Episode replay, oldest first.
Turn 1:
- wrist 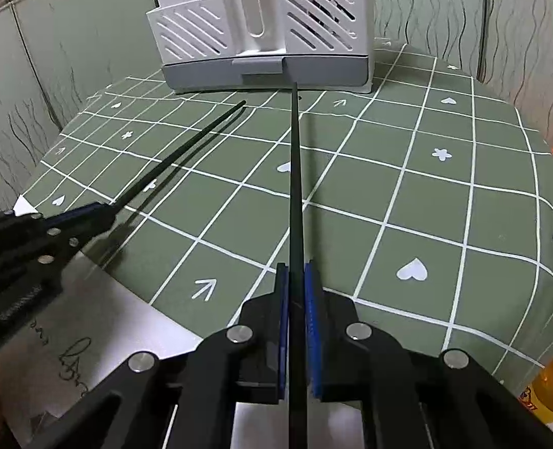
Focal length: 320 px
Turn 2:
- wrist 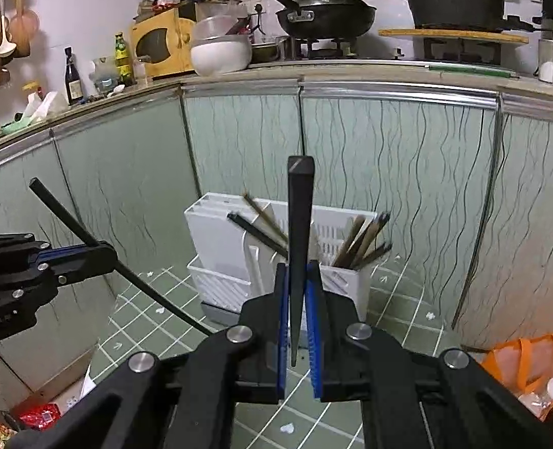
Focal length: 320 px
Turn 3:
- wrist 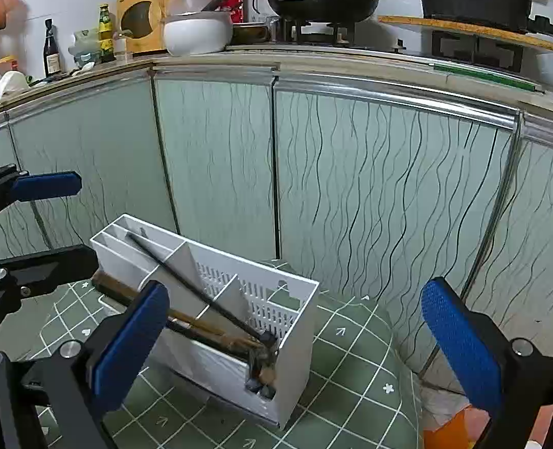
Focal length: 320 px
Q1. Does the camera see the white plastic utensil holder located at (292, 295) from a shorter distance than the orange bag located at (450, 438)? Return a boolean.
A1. true

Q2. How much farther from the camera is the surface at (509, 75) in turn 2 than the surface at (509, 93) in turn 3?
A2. 135 mm

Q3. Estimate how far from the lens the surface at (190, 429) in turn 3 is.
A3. roughly 299 mm

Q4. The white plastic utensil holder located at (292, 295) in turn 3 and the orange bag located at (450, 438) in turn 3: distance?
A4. roughly 498 mm

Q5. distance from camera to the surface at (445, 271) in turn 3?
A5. roughly 520 mm

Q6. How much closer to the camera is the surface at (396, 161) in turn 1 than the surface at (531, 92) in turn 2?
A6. 185 mm

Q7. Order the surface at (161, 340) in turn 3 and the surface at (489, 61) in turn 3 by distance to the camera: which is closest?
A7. the surface at (161, 340) in turn 3

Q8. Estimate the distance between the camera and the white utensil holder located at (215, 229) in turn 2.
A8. roughly 395 mm

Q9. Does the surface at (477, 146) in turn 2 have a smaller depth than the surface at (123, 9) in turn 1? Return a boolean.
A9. true

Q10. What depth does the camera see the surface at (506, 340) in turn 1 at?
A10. roughly 118 mm

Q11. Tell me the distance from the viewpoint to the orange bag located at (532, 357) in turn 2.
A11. roughly 455 mm

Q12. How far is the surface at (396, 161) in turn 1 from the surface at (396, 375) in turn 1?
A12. roughly 167 mm

